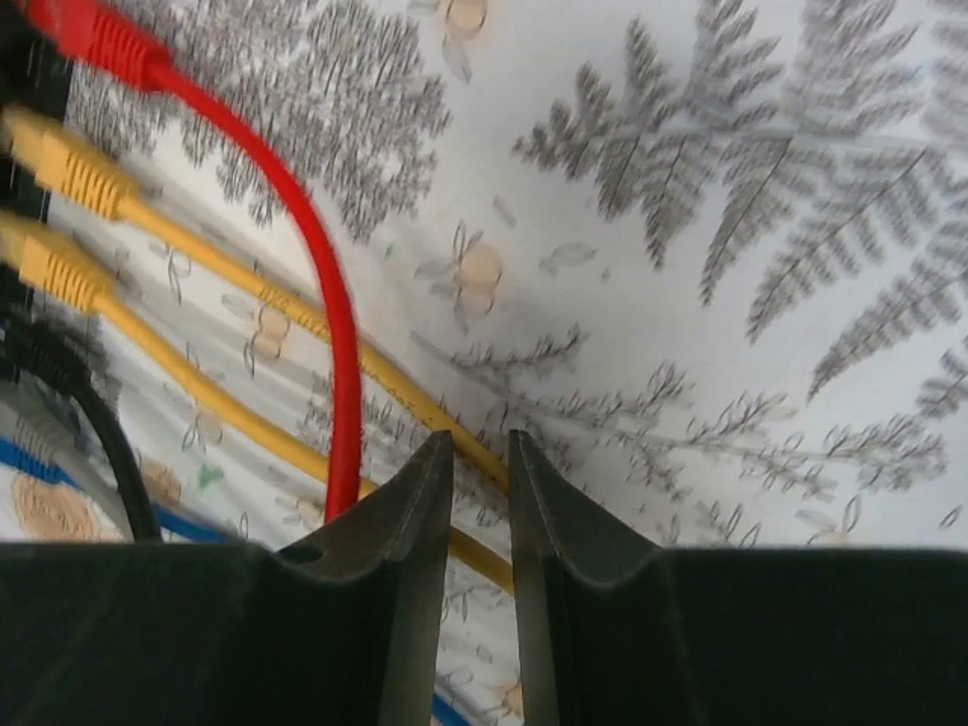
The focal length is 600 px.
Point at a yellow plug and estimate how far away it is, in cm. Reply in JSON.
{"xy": [46, 256], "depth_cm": 16.1}
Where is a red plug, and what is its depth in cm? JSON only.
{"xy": [88, 31], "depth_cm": 13.5}
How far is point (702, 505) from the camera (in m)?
0.143
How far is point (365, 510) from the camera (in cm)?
9.4
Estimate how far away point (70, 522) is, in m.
0.216
